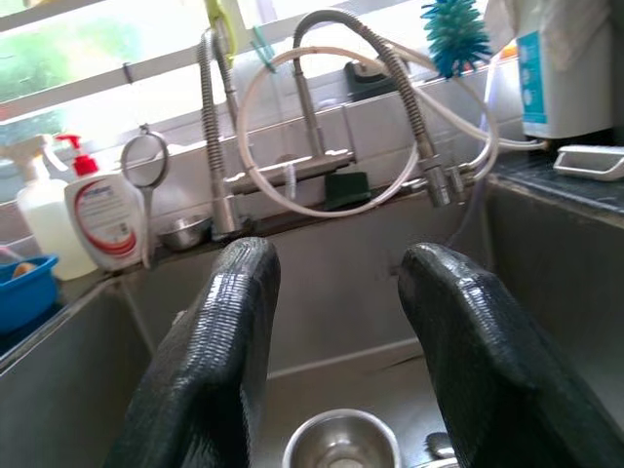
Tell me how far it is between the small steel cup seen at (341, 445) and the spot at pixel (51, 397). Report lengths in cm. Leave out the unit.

29.2

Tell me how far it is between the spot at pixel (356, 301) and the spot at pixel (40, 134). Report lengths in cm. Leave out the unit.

51.1

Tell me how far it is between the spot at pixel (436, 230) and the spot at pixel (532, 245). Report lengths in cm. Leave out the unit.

12.8

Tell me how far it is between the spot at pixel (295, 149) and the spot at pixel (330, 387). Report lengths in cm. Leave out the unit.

32.8

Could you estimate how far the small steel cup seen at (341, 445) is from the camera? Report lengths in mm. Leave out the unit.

405

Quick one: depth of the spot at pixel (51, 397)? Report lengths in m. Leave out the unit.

0.370

